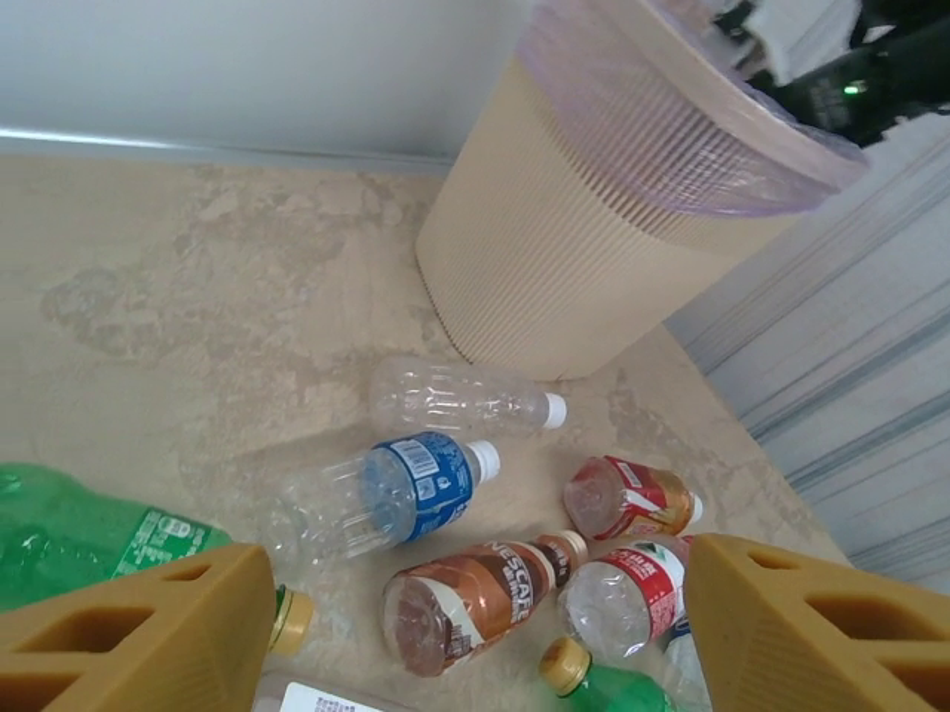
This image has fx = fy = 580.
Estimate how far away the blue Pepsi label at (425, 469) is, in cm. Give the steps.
Real size ~ 5.8 cm
Opposite edges: (414, 437), (445, 524)
Size in pixels = sqrt((445 - 414)**2 + (524 - 437)**2) = 92 px
Depth = focal length * real size / size in pixels = 580 * 5.8 / 92 = 36.6 cm
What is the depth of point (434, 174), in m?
0.715
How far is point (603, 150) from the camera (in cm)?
38.5
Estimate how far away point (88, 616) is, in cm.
7.3
